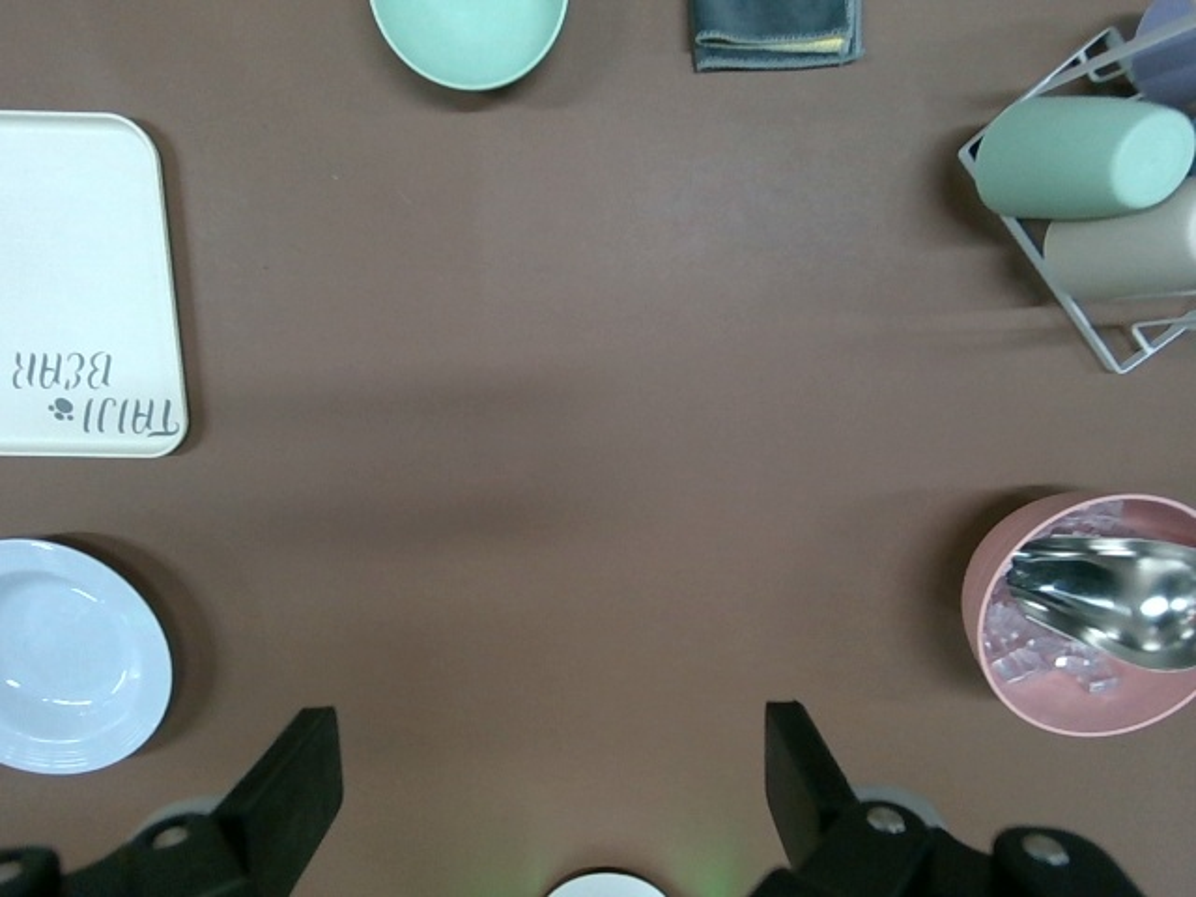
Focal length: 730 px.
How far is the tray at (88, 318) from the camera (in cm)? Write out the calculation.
Real size ~ 26.8 cm
Edges: (93, 114), (93, 455)
Size in pixels = 455 - 114 = 341 px
Depth = focal length * real size / size in pixels = 730 * 26.8 / 341 = 57.4 cm
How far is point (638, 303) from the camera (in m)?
0.570
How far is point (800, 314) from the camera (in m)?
0.570
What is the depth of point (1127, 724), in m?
0.553
